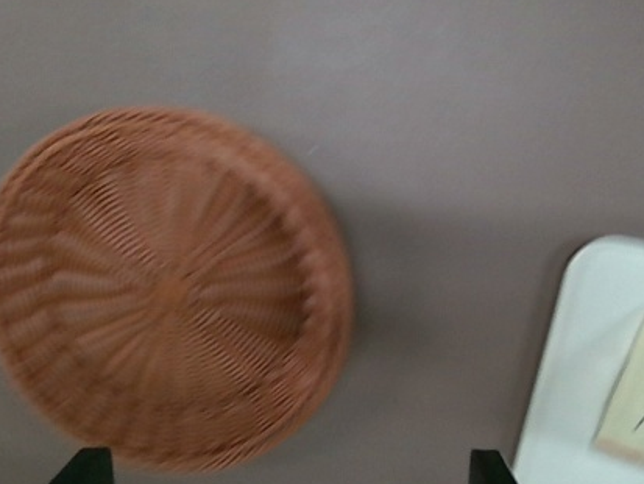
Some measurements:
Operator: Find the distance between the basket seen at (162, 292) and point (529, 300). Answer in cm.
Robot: Approximately 31.0 cm.
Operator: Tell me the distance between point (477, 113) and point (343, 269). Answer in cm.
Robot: Approximately 16.4 cm.
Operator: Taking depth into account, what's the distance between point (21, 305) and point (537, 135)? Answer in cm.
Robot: Approximately 43.8 cm.
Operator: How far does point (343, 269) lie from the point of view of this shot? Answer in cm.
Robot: Approximately 44.9 cm.
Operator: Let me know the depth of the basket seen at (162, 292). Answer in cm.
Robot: Approximately 51.5 cm.
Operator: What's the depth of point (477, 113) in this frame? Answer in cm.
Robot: Approximately 47.7 cm.
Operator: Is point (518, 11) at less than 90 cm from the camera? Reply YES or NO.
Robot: YES.
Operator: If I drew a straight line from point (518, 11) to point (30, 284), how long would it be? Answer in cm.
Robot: Approximately 44.5 cm.
